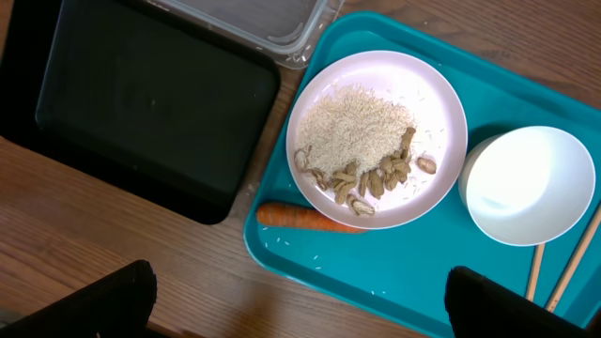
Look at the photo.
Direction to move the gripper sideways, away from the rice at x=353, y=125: left.
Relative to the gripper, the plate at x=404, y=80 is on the right.
